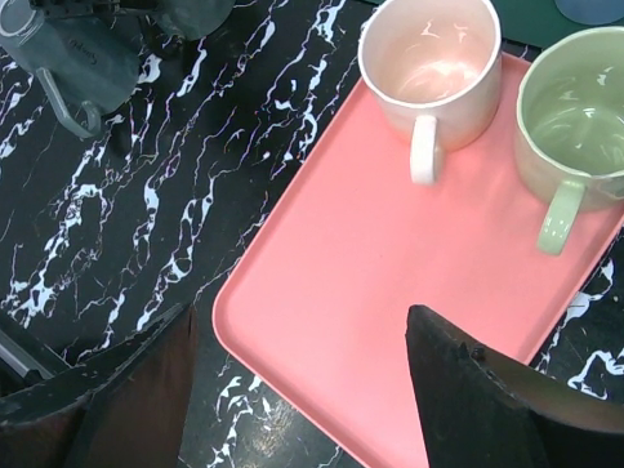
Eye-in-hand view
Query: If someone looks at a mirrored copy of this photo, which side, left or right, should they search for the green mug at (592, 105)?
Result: left
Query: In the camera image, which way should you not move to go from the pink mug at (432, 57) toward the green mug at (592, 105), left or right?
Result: left
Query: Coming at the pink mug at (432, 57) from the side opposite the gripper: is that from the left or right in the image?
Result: right
